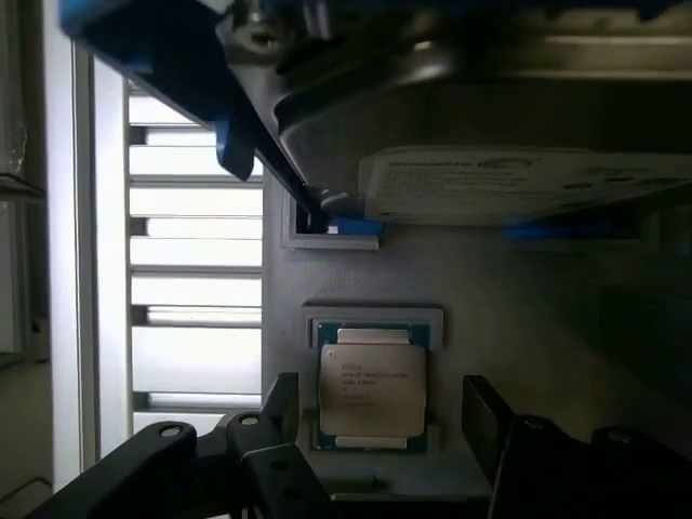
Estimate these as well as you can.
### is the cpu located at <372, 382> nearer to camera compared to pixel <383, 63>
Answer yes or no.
no

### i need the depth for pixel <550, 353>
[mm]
about 179 mm

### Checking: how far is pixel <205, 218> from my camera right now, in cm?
about 18.8 cm

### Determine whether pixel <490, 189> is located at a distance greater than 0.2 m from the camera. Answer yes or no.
no

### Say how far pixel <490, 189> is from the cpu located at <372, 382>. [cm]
about 10.2 cm

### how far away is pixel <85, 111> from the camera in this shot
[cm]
about 18.9 cm

